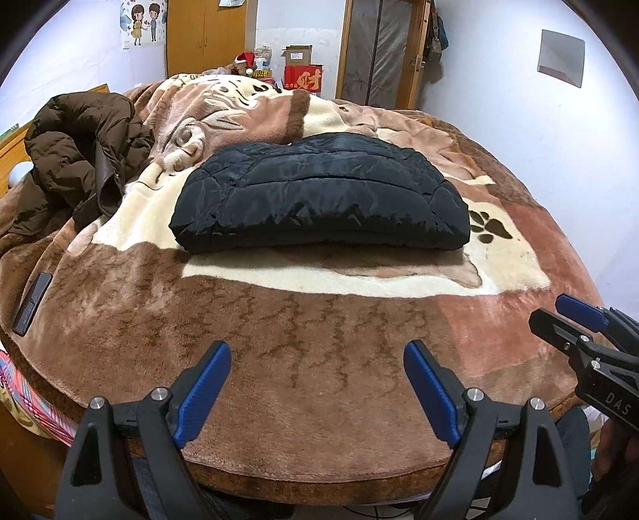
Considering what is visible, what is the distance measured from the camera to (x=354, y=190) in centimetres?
32.8

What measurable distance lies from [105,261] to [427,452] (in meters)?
0.573

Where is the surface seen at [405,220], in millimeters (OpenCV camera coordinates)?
(129, -79, 334)

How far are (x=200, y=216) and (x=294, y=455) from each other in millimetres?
324

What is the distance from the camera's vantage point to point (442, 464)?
0.175m

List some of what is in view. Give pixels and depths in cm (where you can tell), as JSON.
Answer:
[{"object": "black quilted jacket", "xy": [320, 196], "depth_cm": 32.4}, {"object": "crumpled brown puffer coat", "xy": [76, 152]}]

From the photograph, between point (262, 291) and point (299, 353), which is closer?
point (299, 353)

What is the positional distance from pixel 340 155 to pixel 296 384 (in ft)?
1.094

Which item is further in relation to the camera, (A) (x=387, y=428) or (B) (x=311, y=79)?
(B) (x=311, y=79)

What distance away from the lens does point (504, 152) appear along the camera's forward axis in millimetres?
1163

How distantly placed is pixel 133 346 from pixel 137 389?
0.187 feet

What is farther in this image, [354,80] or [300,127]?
[354,80]

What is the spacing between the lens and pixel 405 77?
1.936 meters

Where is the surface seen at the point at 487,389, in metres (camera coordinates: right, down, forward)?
(0.215, 0.144, 0.229)

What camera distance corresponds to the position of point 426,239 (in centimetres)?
35.4

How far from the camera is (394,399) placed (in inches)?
9.15

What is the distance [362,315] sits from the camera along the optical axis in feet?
1.019

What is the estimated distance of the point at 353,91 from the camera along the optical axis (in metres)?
2.380
